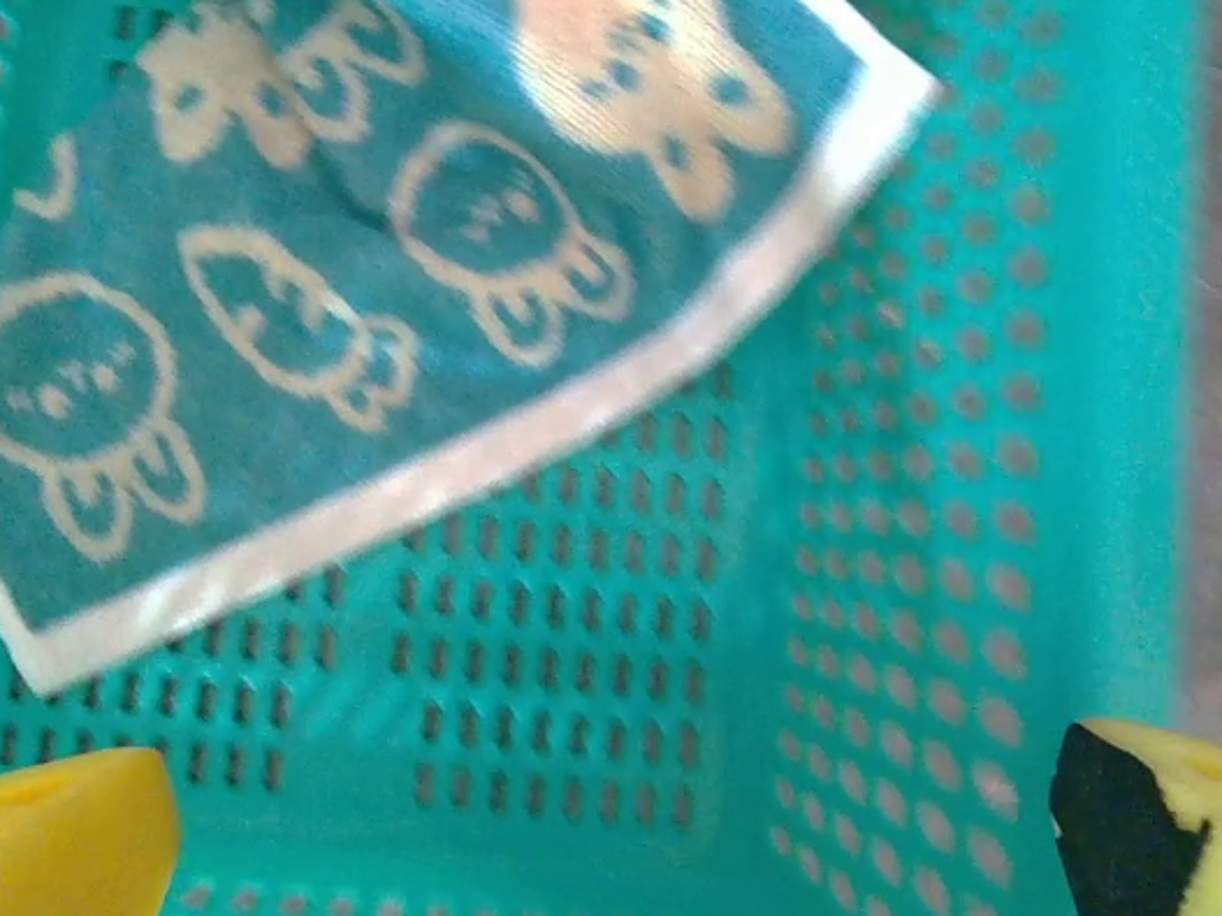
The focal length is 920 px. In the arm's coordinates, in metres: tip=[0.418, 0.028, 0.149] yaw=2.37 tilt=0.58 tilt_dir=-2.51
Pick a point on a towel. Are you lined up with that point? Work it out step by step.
Towel: at (495, 147)
Where the gripper would land: (561, 638)
Error right in the picture ≈ -0.014 m
Error up in the picture ≈ 0.115 m
Picture right, in the arm's axes = (cos(yaw), sin(yaw)) = (cos(2.37), sin(2.37)) = (-0.717, 0.697)
Picture up, in the arm's axes = (-sin(yaw), cos(yaw)) = (-0.697, -0.717)
Move = error right × picture right + error up × picture up = -0.014 × (-0.717, 0.697) + 0.115 × (-0.697, -0.717) = (-0.070, -0.092) m
Goal = tip + move = (0.418, 0.028) + (-0.070, -0.092) = (0.348, -0.064) m
Length of the move = √((-0.070)² + (-0.092)²) = 0.116 m
Lined up (within 0.02 m)? 0.116 ≥ 0.02, so no
